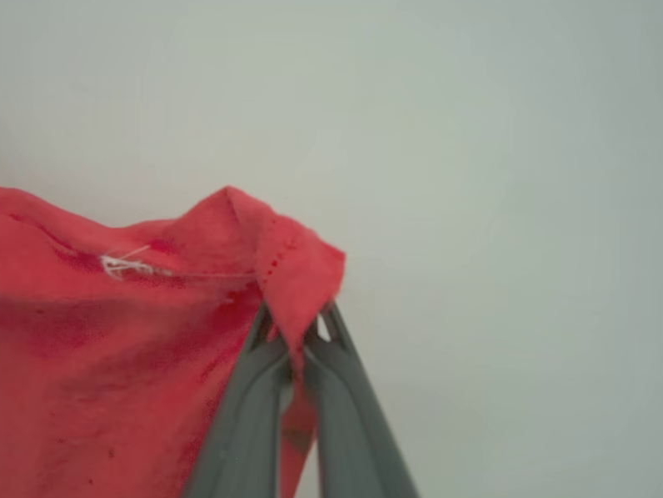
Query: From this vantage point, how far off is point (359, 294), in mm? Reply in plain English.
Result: Maybe 270 millimetres.
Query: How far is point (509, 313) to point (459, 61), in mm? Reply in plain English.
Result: ~172 millimetres
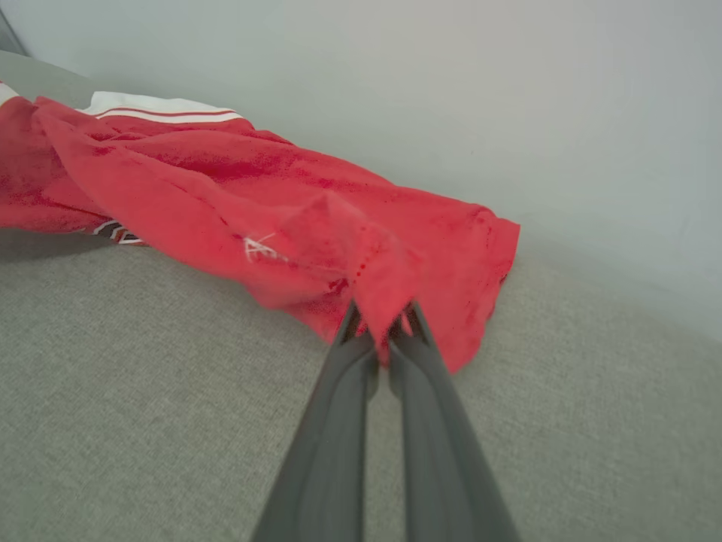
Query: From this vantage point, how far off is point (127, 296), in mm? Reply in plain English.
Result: Maybe 227 millimetres.
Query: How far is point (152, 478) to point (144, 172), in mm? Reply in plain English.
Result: ~146 millimetres
